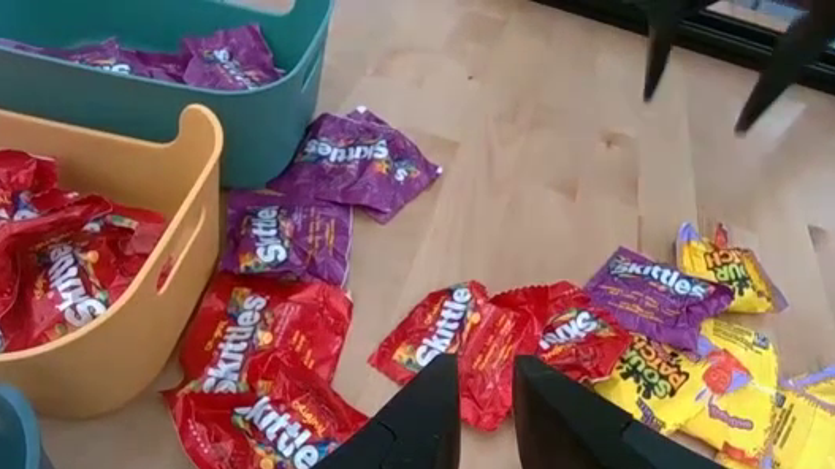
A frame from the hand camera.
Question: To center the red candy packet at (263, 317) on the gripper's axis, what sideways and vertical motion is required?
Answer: left: 101 mm and down: 44 mm

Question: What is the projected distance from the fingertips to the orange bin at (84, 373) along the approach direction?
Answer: 62 mm

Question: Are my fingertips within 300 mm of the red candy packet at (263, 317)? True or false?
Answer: true

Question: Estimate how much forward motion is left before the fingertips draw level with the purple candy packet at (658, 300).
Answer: 184 mm

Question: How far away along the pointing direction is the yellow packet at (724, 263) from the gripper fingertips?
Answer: 215 mm

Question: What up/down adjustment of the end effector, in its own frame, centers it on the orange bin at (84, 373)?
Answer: down: 33 mm

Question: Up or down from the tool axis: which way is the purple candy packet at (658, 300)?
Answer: down

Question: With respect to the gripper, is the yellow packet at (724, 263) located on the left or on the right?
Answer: right

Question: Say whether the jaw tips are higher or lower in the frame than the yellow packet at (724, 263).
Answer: lower

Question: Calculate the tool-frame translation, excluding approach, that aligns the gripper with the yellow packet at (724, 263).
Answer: right: 166 mm and down: 39 mm

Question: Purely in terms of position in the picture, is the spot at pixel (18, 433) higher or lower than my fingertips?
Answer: lower

